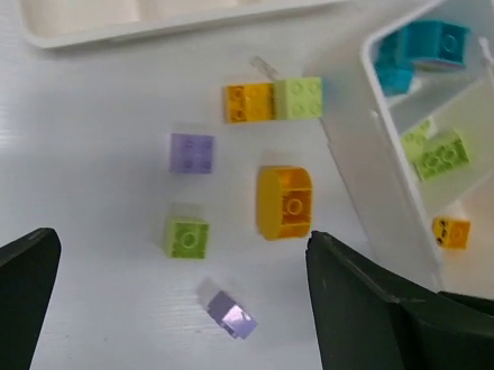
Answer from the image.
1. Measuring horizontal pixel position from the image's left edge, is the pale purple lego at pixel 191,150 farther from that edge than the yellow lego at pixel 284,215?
No.
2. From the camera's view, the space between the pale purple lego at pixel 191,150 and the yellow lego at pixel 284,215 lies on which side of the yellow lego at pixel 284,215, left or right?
Left.
